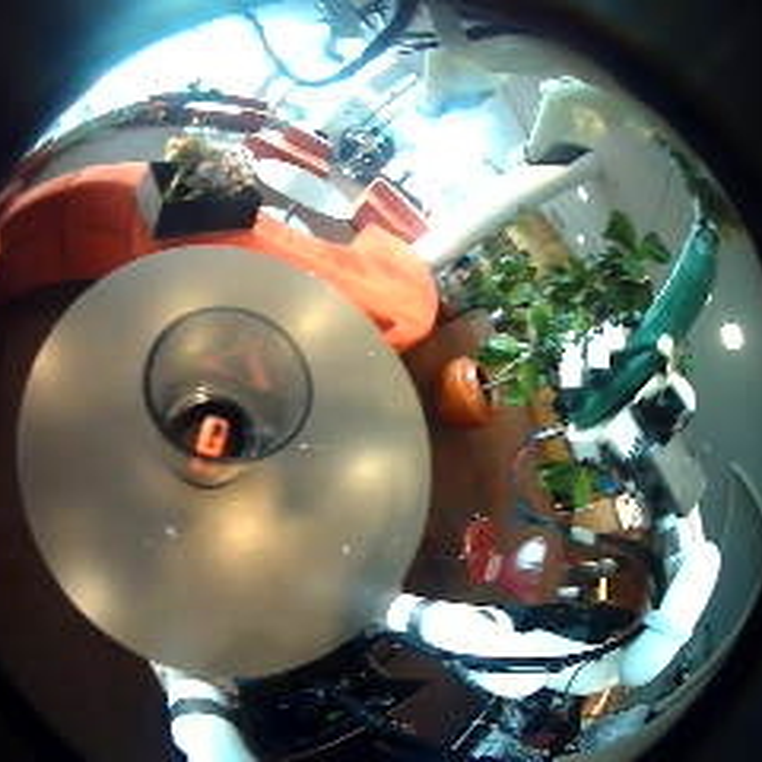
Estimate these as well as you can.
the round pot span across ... 0.40 m
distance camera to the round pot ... 1.84 m
